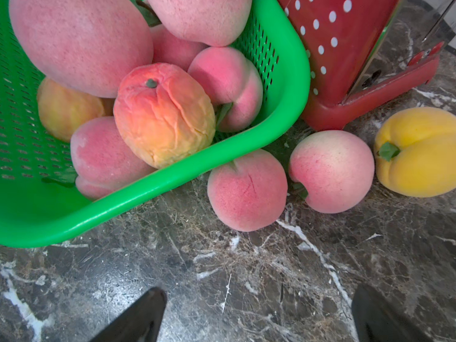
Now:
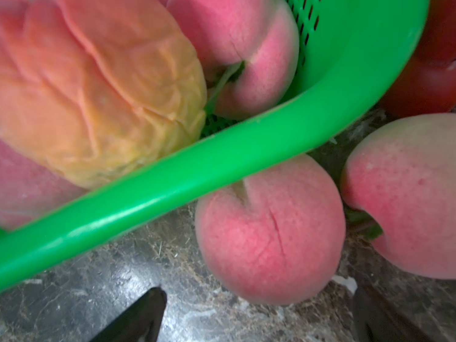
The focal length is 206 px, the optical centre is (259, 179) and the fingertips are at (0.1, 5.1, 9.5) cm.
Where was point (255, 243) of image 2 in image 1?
[242, 187]
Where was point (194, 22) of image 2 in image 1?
[208, 84]
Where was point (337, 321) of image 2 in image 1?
[290, 251]
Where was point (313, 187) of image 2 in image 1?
[268, 165]
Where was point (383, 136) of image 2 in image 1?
[305, 141]
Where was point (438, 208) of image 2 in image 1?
[323, 172]
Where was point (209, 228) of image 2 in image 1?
[219, 184]
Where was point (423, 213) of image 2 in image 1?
[318, 175]
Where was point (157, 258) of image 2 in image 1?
[174, 223]
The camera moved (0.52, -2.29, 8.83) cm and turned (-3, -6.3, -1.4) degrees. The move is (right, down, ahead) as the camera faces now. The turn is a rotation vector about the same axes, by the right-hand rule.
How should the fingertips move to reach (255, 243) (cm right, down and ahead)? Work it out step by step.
Match in image 1: (242, 187)
Lens distortion: small
With the camera's turn undone = (242, 187) rotated by (3, 6.3, 1.4) degrees = (265, 176)
Disparity in y = 176 − 243 = -67 px
Pixels from centre = 176 − 179 = -3 px
Depth = (focal length × move down − pixels from centre × move ahead) ÷ disparity = (206 × (-2.29) − (-3) × 8.83) ÷ (-67) = (-471.74 − (-26.49)) ÷ (-67) = -445.25 ÷ (-67) = 6.6 cm
Right of the camera ≈ -0.1 cm
Down from the camera ≈ 1.9 cm
From the fingertips = (right, down, depth) − fingertips = (-0.1, 1.9, 6.6) − (0.1, 5.1, 9.5) = (-0.2, -3.2, -2.9) cm
Is that point where the fingertips would close? no
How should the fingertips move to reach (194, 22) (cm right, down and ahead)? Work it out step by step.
Match in image 1: (208, 84)
Lens distortion: small
With the camera's turn undone = (208, 84) rotated by (3, 6.3, 1.4) degrees = (233, 72)
Disparity in y = 72 − 22 = 50 px
Pixels from centre = 72 − 179 = -107 px
Depth = (focal length × move down − pixels from centre × move ahead) ÷ disparity = (206 × (-2.29) − (-107) × 8.83) ÷ 50 = (-471.74 − (-944.81)) ÷ 50 = 473.07 ÷ 50 = 9.5 cm
Right of the camera ≈ -3.0 cm
Down from the camera ≈ -6.7 cm
From the fingertips = (right, down, depth) − fingertips = (-3.0, -6.7, 9.5) − (0.1, 5.1, 9.5) = (-3.1, -11.8, 0.0) cm
Is that point where the fingertips would close? no
